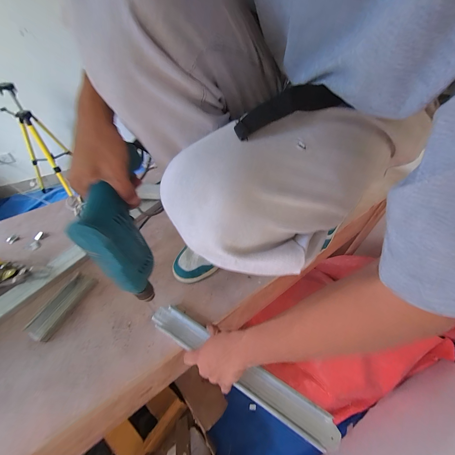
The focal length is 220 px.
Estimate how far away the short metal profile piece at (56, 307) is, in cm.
47.9
